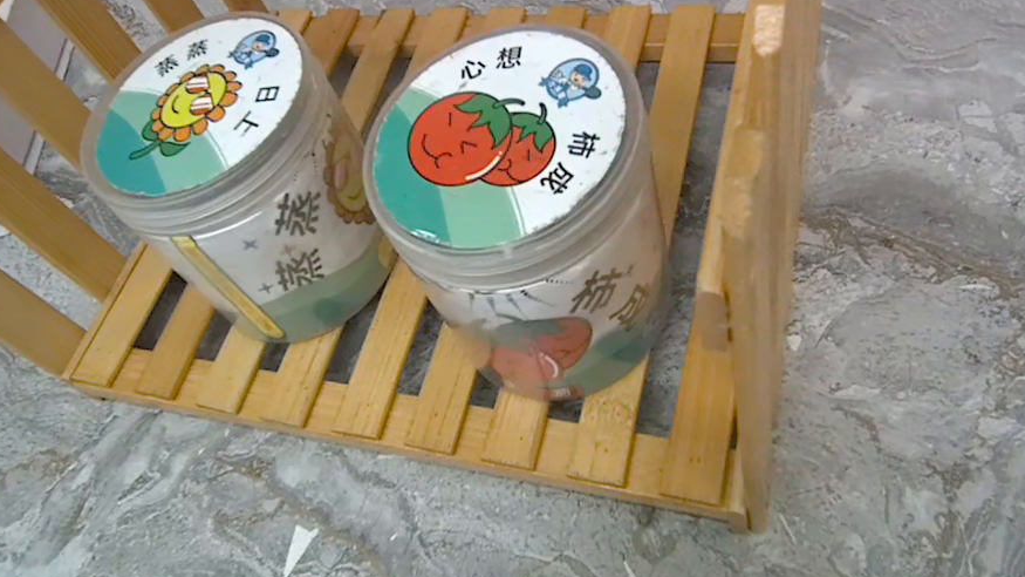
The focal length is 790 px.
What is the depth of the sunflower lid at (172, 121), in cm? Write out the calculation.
Physical size ≈ 7.9 cm
Opposite edges: (89, 173), (300, 43)
Size in the image = √((300 − 89)² + (173 − 43)²) = 248 px
Distance = focal length × physical size ÷ size in the image = 790 × 7.9 ÷ 248 = 25.2 cm
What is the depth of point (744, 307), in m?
0.143
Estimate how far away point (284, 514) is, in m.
0.304
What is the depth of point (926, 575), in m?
0.244
